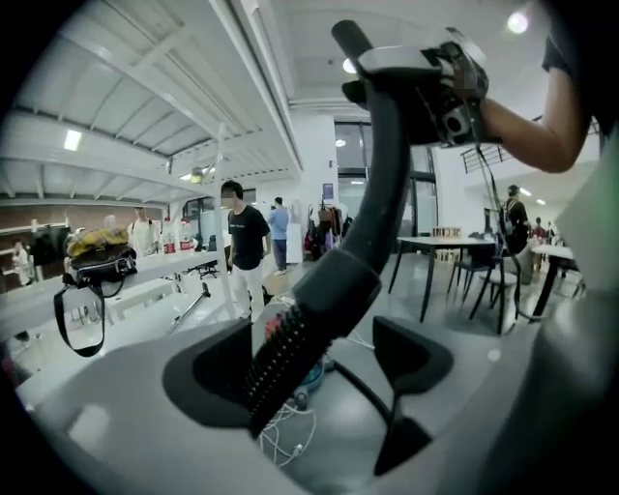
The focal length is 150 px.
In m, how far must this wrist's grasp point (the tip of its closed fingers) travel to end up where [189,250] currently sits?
1.011

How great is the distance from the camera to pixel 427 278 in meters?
1.046

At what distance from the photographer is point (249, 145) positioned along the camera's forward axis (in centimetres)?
227.0

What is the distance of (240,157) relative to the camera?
115.90 inches

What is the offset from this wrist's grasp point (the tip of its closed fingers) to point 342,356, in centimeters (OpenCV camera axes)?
(18.8, 72.7, 74.0)

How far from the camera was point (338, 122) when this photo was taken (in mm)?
4212

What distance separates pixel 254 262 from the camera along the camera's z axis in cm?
147.2

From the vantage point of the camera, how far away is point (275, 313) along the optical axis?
4.594ft

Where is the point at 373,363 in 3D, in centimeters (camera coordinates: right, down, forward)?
(38.7, 78.7, 75.0)

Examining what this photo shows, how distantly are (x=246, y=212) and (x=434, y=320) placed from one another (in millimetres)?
2095

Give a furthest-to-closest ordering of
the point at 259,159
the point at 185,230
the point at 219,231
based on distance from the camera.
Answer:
the point at 259,159, the point at 219,231, the point at 185,230

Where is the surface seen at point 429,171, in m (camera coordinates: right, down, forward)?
(4.122, -2.581, 4.078)

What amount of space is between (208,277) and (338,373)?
4101 millimetres

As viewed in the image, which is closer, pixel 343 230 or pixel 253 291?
pixel 253 291

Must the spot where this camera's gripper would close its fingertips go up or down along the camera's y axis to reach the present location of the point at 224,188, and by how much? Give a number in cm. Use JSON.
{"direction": "up", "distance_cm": 57.8}

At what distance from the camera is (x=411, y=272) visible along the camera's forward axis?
247.3 cm

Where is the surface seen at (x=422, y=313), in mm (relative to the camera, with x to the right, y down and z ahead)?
(943, 616, 1032)

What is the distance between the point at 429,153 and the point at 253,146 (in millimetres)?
5841

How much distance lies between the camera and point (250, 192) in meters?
4.637

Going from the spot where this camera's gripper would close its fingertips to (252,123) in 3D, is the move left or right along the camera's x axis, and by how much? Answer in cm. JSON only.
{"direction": "left", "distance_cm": 103.6}

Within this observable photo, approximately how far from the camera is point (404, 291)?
5.711 ft

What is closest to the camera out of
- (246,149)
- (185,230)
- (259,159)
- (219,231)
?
(185,230)

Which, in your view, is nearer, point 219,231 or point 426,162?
point 219,231

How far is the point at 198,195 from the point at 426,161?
6367mm

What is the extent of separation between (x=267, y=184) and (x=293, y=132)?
2.092 metres

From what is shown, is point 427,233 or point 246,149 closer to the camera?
point 246,149

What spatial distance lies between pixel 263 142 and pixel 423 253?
5.202 meters
